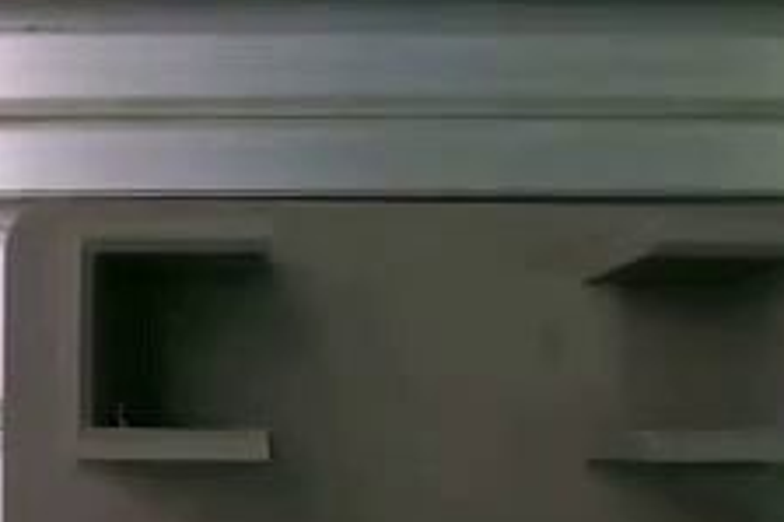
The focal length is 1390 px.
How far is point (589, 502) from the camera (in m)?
0.26
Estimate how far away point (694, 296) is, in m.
0.26
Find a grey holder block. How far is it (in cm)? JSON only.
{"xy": [733, 324], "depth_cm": 25.0}
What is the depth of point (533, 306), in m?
0.26
